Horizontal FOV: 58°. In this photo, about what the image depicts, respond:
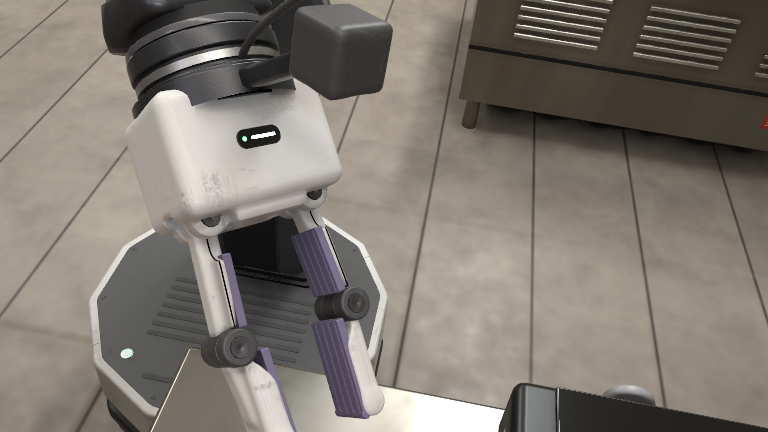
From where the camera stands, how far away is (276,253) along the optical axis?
4.307 ft

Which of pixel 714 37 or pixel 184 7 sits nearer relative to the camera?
pixel 184 7

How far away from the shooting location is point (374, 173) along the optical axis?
2033 mm

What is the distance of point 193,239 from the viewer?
273mm

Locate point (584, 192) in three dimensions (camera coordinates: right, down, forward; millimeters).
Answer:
(600, -70, 2055)

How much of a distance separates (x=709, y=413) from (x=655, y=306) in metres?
0.305

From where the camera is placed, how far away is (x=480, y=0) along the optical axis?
1922 mm

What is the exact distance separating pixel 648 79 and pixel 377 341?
1.233 m

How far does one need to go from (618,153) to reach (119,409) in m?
1.669

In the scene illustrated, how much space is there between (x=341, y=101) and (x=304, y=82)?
6.903ft

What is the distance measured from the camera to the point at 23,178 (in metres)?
1.883

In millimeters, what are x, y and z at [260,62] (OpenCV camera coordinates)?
(-45, -56, 251)

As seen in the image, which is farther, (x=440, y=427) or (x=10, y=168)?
(x=10, y=168)

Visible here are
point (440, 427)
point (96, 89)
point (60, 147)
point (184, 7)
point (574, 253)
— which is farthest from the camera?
point (96, 89)

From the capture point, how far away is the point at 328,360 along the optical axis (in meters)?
0.303

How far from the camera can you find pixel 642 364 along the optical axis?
160.7 centimetres

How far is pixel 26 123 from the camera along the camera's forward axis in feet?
6.759

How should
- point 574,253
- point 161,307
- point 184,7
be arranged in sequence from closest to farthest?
1. point 184,7
2. point 161,307
3. point 574,253

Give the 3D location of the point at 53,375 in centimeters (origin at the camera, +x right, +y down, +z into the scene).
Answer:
(-69.7, 33.6, 144.9)

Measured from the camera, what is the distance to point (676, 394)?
1553 millimetres

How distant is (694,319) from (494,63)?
902mm

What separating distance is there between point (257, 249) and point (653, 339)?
3.246 ft

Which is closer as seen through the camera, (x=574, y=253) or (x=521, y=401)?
(x=521, y=401)
